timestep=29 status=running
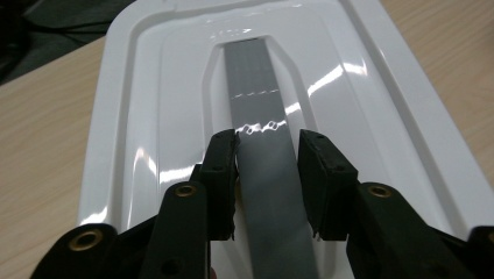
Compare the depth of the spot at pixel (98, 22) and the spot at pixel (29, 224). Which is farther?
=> the spot at pixel (98, 22)
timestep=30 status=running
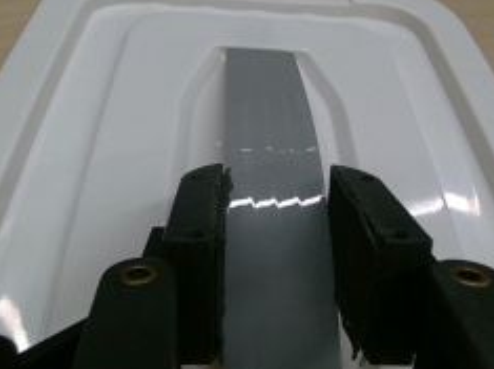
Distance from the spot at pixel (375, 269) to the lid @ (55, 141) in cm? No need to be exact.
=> approximately 14 cm
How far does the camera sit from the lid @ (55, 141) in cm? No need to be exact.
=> approximately 17 cm
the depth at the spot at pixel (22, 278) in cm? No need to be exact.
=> approximately 13 cm
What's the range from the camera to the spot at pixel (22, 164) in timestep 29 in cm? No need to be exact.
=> approximately 28 cm
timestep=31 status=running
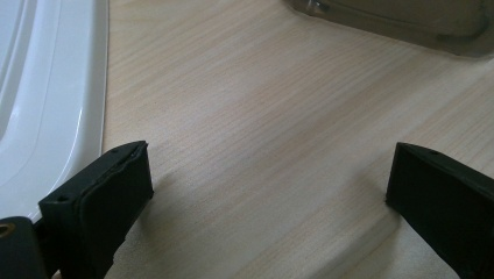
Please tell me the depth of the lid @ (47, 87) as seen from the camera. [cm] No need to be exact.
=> approximately 12 cm
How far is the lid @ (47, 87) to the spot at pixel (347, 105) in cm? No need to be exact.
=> approximately 14 cm
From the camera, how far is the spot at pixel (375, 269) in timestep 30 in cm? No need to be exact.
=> approximately 8 cm
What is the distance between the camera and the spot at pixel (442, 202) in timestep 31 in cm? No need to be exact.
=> approximately 7 cm
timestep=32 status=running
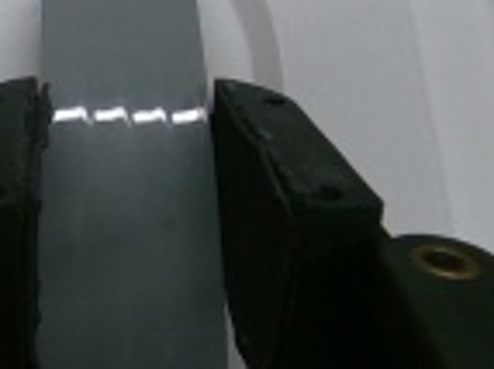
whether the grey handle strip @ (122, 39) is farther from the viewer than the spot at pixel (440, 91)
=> no
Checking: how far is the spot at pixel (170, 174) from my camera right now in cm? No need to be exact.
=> approximately 10 cm
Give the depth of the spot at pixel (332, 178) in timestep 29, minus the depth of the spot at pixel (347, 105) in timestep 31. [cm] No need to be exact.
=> -5 cm
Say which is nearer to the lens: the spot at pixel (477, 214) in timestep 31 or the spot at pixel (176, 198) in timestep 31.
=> the spot at pixel (477, 214) in timestep 31
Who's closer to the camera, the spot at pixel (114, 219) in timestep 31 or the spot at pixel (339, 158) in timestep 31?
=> the spot at pixel (114, 219) in timestep 31
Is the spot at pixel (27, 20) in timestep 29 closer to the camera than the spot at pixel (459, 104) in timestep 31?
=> no
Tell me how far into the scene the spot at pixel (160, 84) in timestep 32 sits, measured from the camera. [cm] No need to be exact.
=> approximately 10 cm
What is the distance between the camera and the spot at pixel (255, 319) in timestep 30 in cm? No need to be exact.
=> approximately 9 cm
